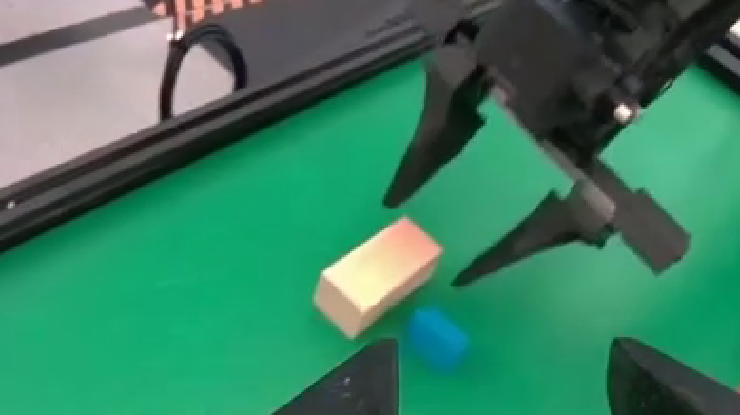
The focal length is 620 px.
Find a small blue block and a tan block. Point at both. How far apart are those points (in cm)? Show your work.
Small blue block: pixel (438, 339), depth: about 30.6 cm
Tan block: pixel (389, 265), depth: about 31.4 cm
Offset in the image plane: about 4.5 cm
Depth offset = 31.4 - 30.6 = 0.8 cm
Distance = sqrt(offset in the image plane^2 + depth offset^2) = sqrt(4.5^2 + 0.8^2) = 4.6 cm
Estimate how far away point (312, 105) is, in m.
0.406
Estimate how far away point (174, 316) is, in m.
0.296
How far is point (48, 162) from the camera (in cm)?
128.5
